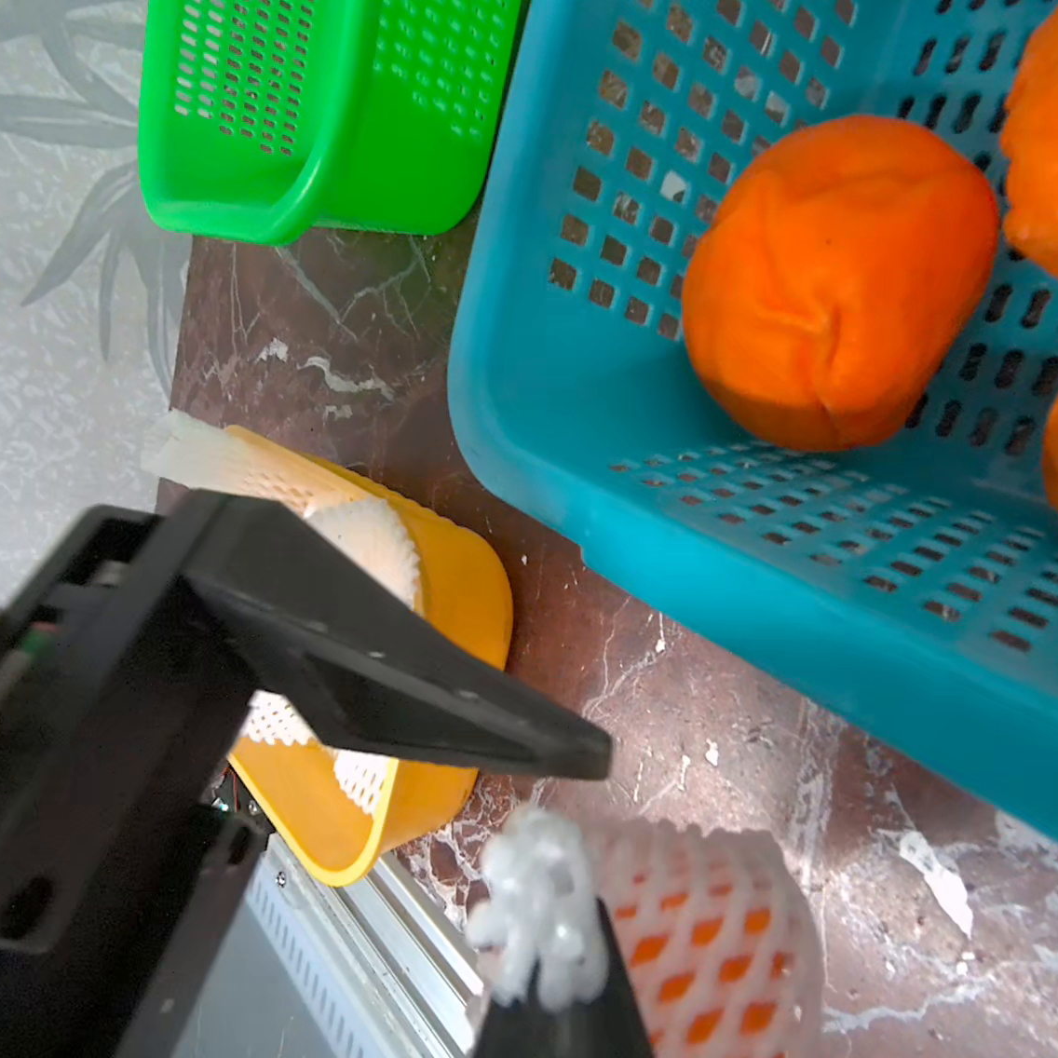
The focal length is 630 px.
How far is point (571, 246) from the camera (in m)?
0.165
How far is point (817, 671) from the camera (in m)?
0.104
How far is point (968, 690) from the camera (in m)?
0.090
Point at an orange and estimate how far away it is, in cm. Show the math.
Pixel: (840, 269)
Edges: (721, 208), (947, 348)
Span in the image = sqrt((947 - 721)^2 + (348 - 208)^2) = 266 px
Real span ≈ 6.1 cm
Depth = focal length * real span / span in the image = 630 * 6.1 / 266 = 14.4 cm
